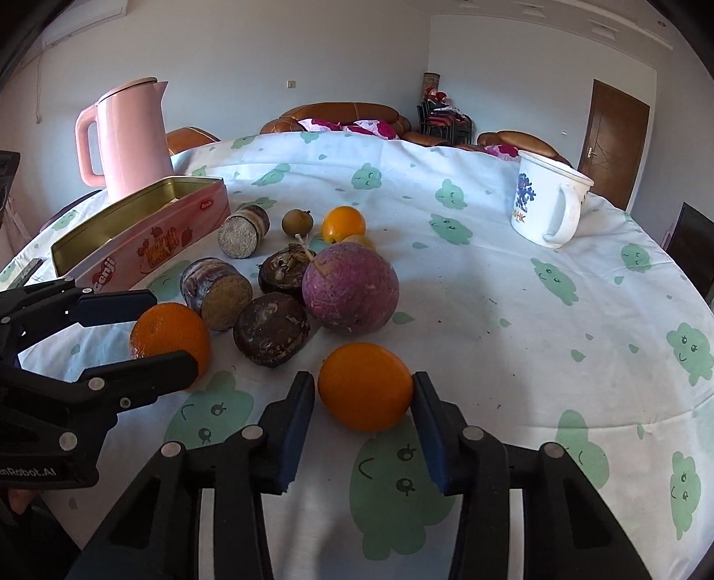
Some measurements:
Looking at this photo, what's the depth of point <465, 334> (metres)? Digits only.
0.159
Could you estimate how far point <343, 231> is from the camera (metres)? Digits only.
0.216
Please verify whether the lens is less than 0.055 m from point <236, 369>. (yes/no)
No.
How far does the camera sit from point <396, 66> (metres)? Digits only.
3.013
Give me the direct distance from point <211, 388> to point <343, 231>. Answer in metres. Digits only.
0.148
